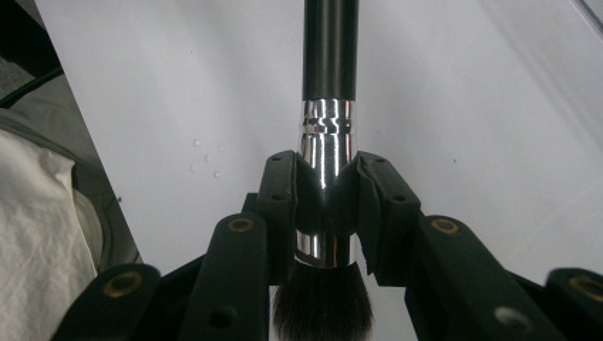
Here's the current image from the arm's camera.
estimated depth of the dark bristles at pixel (323, 304)	8 cm.
estimated depth of the white cloth at pixel (34, 235)	23 cm.
estimated depth of the ferrule at pixel (324, 149)	8 cm.
estimated depth of the spot at pixel (202, 181)	17 cm.
estimated depth of the spot at pixel (270, 66)	18 cm.
estimated depth of the spot at pixel (512, 151)	16 cm.
